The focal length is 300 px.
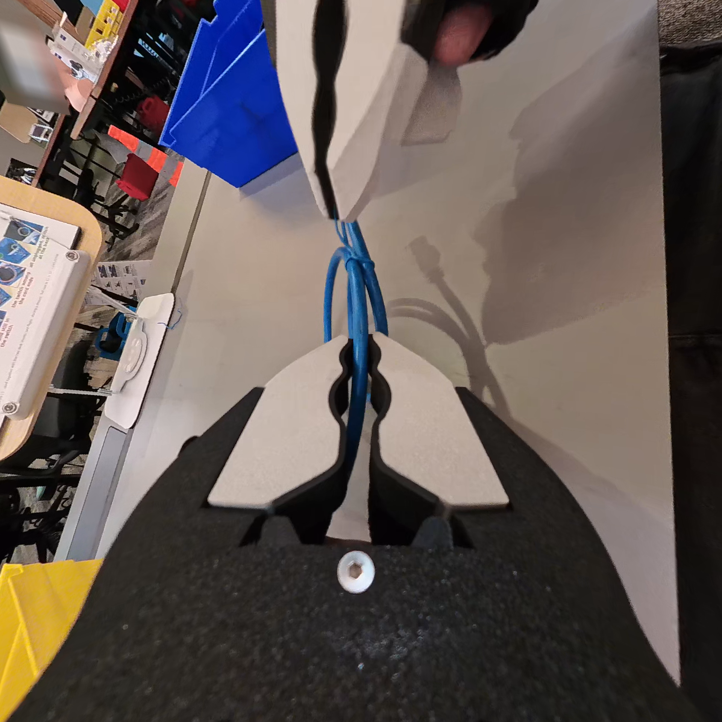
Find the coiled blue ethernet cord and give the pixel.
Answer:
[357,297]

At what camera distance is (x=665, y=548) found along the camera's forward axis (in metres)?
0.118

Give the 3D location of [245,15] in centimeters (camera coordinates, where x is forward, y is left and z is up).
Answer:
(40.2, 15.3, 45.9)

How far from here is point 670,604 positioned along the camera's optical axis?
0.374 feet

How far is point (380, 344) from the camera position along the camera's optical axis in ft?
0.380

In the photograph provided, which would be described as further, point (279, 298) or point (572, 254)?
point (279, 298)

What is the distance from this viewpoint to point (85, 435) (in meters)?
1.398

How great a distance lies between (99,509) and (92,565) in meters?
0.168

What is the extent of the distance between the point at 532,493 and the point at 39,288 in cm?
53.8

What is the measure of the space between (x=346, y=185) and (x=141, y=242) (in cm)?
425.1

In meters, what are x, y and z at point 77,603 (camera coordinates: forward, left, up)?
(0.262, 0.245, -0.209)

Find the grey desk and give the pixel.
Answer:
(566, 410)

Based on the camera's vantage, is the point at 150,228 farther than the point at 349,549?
Yes

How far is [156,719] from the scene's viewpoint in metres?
0.036

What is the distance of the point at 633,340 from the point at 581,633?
14.4cm

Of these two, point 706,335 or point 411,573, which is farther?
point 706,335

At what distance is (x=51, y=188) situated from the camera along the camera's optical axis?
10.531 feet

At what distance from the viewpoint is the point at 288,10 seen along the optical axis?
0.348 ft

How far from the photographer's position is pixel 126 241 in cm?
376.7
